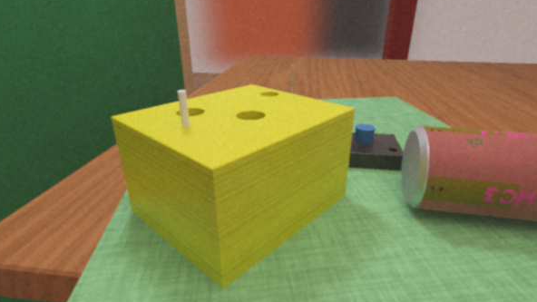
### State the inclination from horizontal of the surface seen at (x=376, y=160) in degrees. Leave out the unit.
90

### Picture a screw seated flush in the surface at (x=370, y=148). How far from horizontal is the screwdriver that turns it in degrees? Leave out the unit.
89

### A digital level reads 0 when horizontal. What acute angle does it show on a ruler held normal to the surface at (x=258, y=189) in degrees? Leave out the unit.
0

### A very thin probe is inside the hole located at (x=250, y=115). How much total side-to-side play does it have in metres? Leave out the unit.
0.02

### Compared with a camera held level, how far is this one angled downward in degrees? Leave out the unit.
25

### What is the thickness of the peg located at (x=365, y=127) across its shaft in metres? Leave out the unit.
0.02

